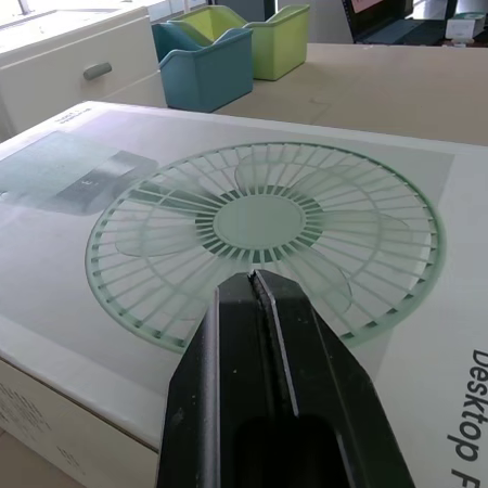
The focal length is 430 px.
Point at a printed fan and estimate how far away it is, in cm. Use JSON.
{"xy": [317, 217], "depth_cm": 13.6}
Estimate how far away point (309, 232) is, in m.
0.13
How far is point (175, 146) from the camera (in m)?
0.18
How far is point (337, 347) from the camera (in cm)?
7.6
